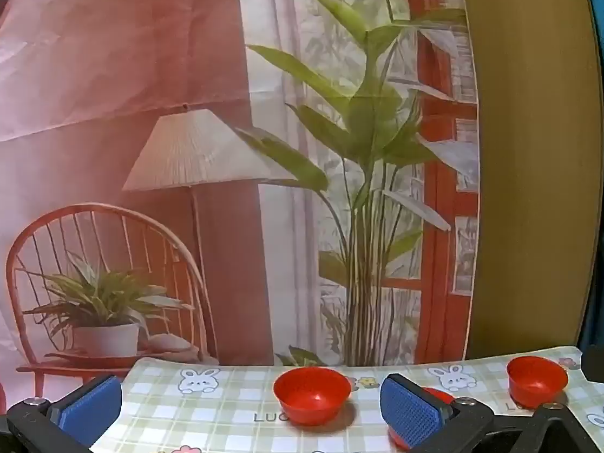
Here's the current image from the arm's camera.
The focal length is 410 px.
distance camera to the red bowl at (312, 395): 59.9 centimetres.
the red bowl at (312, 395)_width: 10.8 centimetres.
